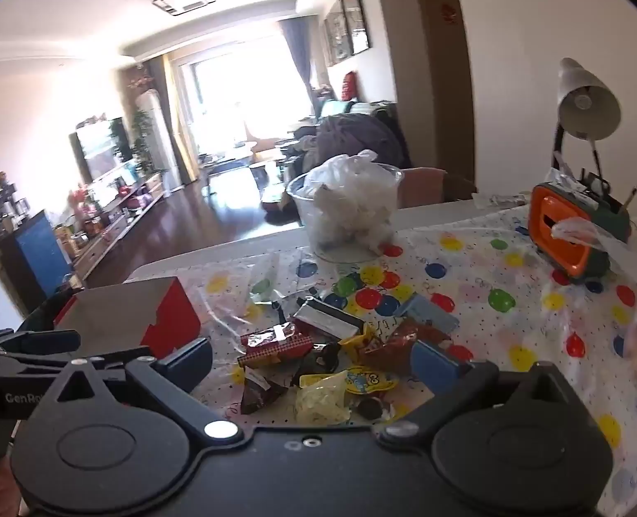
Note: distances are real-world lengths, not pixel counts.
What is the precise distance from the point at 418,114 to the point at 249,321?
2074 millimetres

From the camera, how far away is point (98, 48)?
246.0 cm

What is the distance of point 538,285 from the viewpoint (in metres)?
0.439

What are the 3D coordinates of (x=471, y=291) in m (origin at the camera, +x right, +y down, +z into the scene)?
(0.257, 0.053, 0.469)

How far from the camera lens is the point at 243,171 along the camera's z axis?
3.923 m

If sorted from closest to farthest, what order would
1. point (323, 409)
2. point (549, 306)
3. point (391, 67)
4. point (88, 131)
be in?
point (323, 409) < point (549, 306) < point (391, 67) < point (88, 131)

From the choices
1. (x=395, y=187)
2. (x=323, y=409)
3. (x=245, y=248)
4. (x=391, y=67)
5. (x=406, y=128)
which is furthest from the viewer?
(x=406, y=128)

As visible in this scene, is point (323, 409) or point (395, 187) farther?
point (395, 187)

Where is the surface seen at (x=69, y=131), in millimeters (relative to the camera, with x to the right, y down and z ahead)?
(-2744, -1452, 2356)

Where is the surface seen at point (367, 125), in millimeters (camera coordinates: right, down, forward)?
(332, -892, 1914)

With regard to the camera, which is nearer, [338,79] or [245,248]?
[245,248]

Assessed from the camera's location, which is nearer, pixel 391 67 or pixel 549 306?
pixel 549 306

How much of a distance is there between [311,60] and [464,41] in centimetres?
291.4

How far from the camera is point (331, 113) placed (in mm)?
3452

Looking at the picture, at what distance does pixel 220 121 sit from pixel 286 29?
70.95 inches

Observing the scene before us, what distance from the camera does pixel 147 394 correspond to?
6.4 centimetres

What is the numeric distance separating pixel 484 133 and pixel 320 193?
0.978m

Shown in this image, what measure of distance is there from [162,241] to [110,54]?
283.7 cm

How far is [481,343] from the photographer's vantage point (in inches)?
14.73

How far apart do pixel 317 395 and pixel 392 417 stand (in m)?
0.093

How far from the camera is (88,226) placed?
246.7 centimetres

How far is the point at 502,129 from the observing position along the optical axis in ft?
3.116

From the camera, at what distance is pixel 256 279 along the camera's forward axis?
0.610 metres
